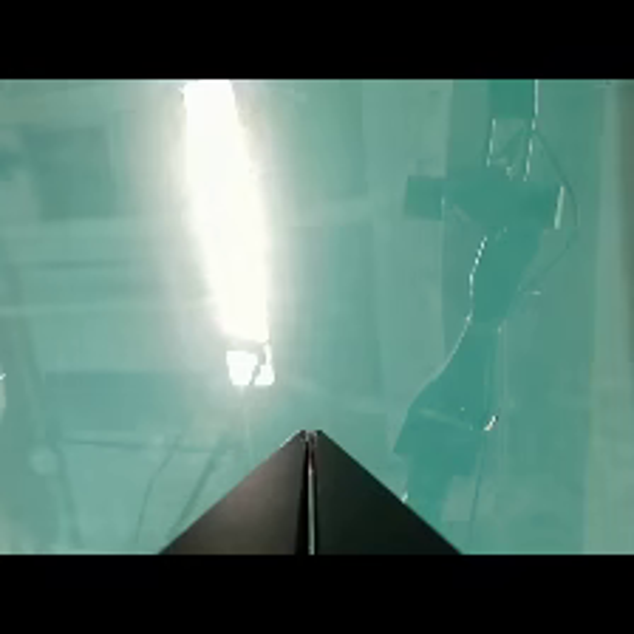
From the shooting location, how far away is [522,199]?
0.325 metres

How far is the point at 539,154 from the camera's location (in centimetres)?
31.6

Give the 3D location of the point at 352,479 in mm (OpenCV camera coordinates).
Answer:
(16, 26, 132)

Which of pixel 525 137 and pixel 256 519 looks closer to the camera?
pixel 256 519

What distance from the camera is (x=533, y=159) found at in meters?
0.317

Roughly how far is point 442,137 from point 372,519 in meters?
0.259

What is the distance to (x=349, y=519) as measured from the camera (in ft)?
0.376

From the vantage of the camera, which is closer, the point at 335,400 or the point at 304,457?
the point at 304,457

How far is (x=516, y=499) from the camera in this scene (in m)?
0.384

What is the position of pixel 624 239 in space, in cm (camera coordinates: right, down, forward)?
(17.2, -5.6, 32.1)

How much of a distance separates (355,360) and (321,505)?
0.255 meters

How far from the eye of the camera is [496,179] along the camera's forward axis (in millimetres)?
324

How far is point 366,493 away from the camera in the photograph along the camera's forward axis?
125 mm

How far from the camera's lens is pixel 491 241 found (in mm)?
336

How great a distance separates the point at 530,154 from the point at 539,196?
0.069 feet

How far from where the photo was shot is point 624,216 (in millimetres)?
317

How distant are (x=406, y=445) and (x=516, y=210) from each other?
14.9 centimetres

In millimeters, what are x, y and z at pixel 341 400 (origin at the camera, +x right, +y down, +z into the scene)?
(40, 29, 390)

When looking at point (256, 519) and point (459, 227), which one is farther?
point (459, 227)

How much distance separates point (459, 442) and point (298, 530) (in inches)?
10.77

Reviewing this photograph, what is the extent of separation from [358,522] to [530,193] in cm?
26.1
